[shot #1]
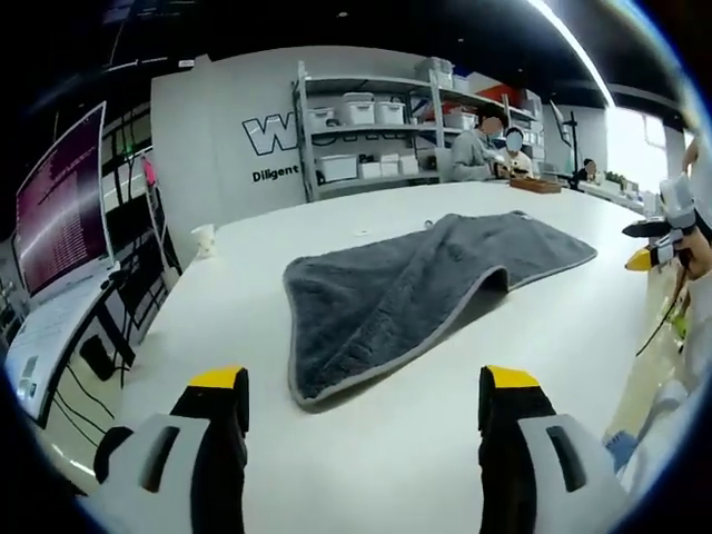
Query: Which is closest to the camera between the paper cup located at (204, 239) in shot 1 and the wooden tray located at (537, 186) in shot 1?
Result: the paper cup
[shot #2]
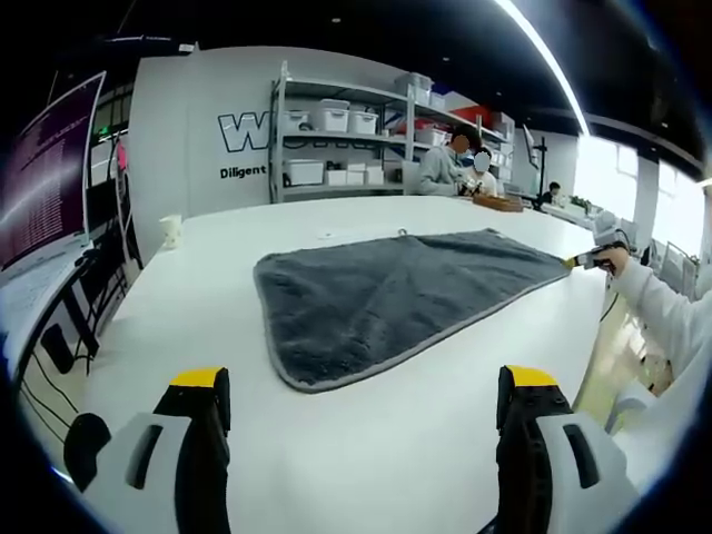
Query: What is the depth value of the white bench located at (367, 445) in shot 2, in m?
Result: 0.137 meters
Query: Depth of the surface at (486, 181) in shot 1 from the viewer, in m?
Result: 1.384 meters
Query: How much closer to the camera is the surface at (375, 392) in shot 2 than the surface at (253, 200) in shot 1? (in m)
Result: 2.209 meters
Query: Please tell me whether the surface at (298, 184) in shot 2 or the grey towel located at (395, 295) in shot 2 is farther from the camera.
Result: the surface at (298, 184) in shot 2
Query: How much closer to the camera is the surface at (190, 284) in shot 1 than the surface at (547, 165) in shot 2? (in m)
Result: 3.707 meters
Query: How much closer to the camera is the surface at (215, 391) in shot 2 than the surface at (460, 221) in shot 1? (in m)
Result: 0.469 meters
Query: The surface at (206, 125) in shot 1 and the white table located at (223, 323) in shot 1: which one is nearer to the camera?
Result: the white table located at (223, 323) in shot 1
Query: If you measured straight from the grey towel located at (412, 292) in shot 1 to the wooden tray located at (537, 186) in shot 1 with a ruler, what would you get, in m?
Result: 1.281 meters
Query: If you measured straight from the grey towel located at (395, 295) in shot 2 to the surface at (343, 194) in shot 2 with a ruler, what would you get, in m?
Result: 2.764 meters
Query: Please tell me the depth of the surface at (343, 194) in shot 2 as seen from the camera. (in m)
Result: 2.899 meters
